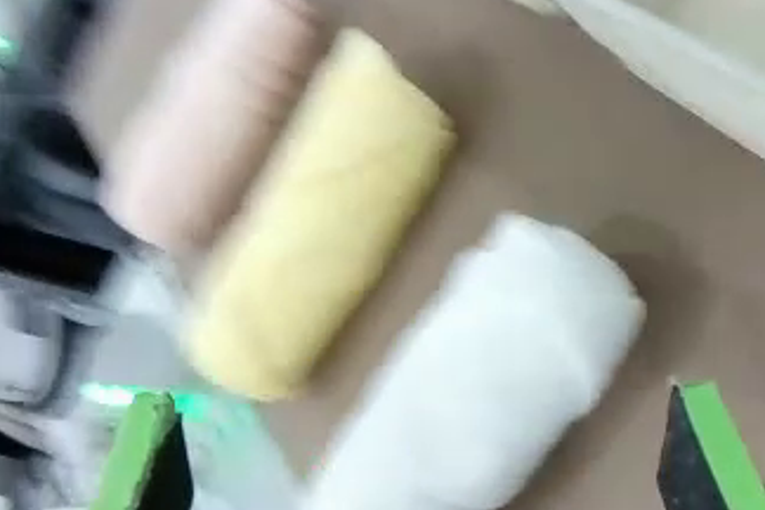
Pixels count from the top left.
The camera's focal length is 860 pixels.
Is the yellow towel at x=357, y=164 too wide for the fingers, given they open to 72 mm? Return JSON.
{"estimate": true}
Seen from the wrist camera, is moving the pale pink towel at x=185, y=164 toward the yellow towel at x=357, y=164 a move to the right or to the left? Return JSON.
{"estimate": "right"}
